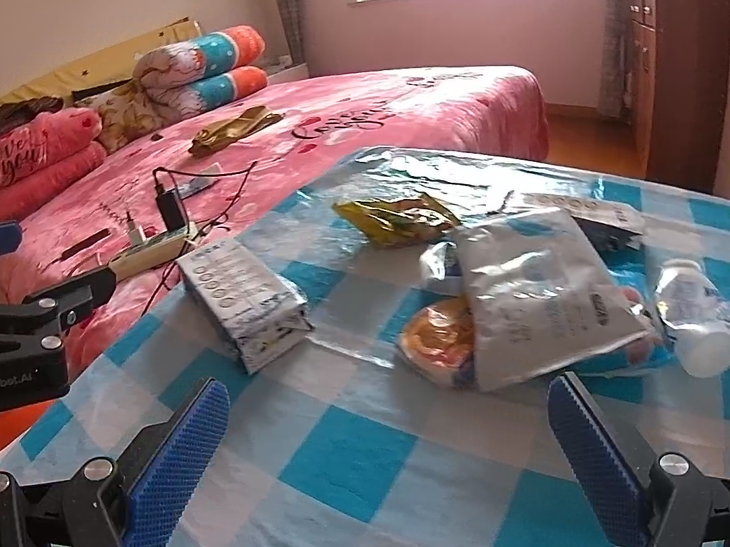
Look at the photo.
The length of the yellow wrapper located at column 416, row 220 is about 8.7 cm.
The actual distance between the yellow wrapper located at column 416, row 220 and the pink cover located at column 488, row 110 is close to 88.9 cm.
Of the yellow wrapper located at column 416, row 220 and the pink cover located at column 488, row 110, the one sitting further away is the pink cover.
